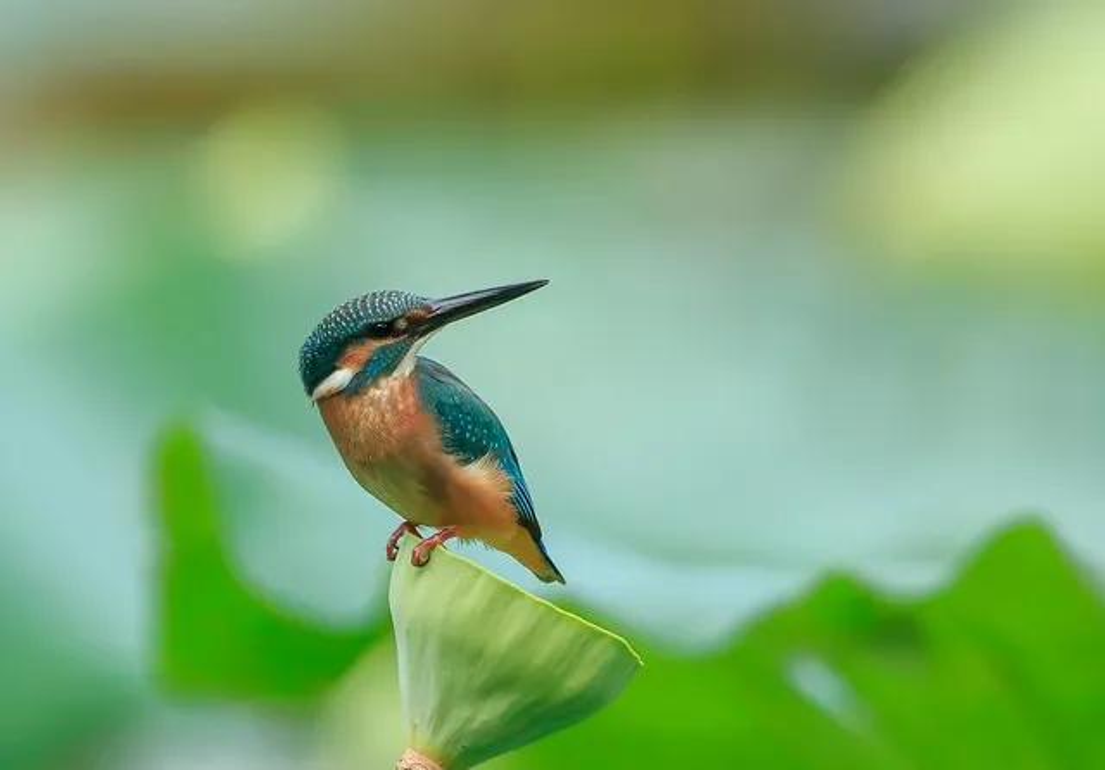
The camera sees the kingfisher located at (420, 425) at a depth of 30 in.
